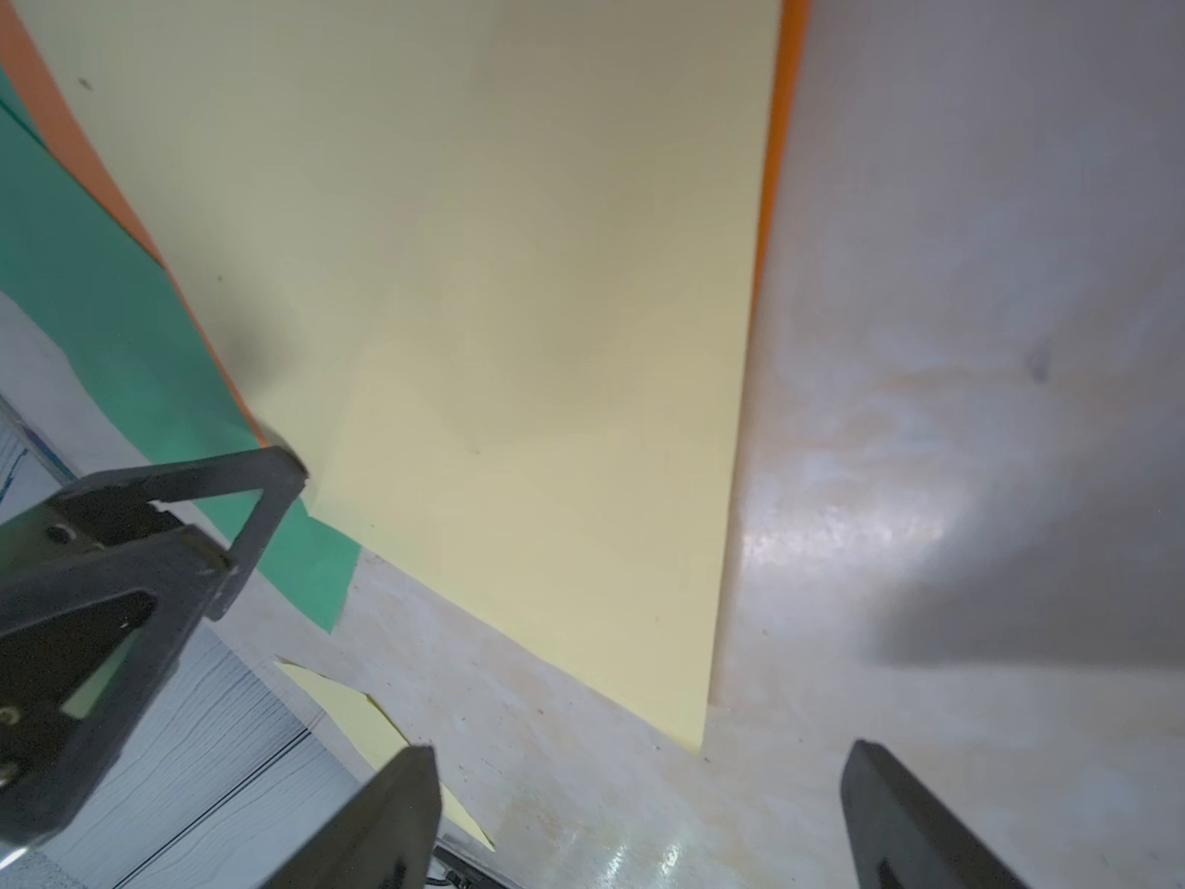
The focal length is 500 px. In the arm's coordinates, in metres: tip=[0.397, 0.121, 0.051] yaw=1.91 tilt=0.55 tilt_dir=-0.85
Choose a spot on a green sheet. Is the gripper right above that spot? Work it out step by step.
Green sheet: pixel (89, 285)
Going straight down, the gripper lands at: (720, 614)
Offset right in the picture ≈ -0.288 m
Offset up in the picture ≈ 0.025 m
Picture right, in the arm's axes = (cos(yaw), sin(yaw)) = (cos(1.91), sin(1.91)) = (-0.333, 0.943)
Picture up, in the arm's axes = (-sin(yaw), cos(yaw)) = (-0.943, -0.333)
Move = offset right × picture right + offset up × picture up = -0.288 × (-0.333, 0.943) + 0.025 × (-0.943, -0.333) = (0.072, -0.280) m
Goal = tip + move = (0.397, 0.121) + (0.072, -0.280) = (0.469, -0.159) m
Length of the move = √(0.072² + (-0.280)²) = 0.289 m
Lined up (within 0.02 m)? 0.289 ≥ 0.02, so no
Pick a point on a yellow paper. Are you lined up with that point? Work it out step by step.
Yellow paper: pixel (444, 198)
Going straight down, the gripper lands at: (720, 614)
Offset right in the picture ≈ -0.063 m
Offset up in the picture ≈ 0.079 m
Picture right, in the arm's axes = (cos(yaw), sin(yaw)) = (cos(1.91), sin(1.91)) = (-0.333, 0.943)
Picture up, in the arm's axes = (-sin(yaw), cos(yaw)) = (-0.943, -0.333)
Move = offset right × picture right + offset up × picture up = -0.063 × (-0.333, 0.943) + 0.079 × (-0.943, -0.333) = (-0.054, -0.086) m
Goal = tip + move = (0.397, 0.121) + (-0.054, -0.086) = (0.343, 0.035) m
Length of the move = √((-0.054)² + (-0.086)²) = 0.102 m
Lined up (within 0.02 m)? 0.102 ≥ 0.02, so no
